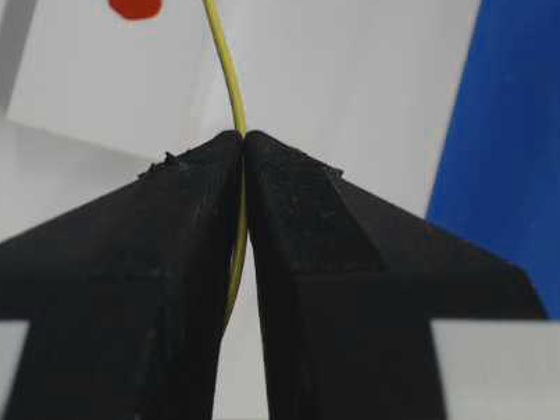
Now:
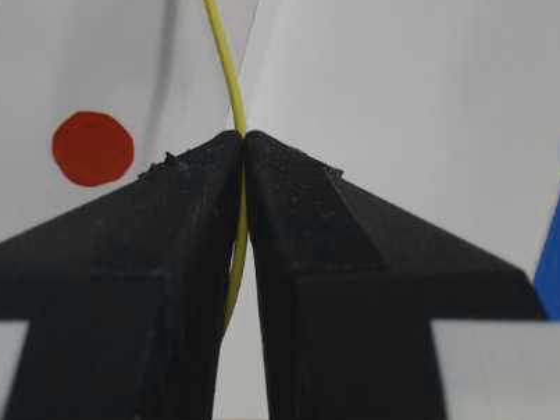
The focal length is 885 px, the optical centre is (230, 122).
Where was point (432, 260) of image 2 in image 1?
on the gripper
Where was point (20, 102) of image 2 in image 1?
out of view
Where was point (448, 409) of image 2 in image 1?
on the gripper
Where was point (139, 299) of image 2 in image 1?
on the gripper
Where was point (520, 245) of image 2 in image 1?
out of view
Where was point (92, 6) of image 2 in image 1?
out of view
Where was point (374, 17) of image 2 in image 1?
out of view
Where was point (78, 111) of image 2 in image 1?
out of view
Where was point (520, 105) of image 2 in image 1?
out of view
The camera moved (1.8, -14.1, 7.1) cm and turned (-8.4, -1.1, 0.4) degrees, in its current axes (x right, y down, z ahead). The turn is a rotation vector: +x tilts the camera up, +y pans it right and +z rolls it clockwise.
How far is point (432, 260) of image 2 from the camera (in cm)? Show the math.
Match in image 1: it moves with the camera, so can't triangulate
Depth ≈ 8.2 cm
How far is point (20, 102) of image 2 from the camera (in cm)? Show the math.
Match in image 1: out of view, so can't triangulate
Depth ≈ 18.0 cm
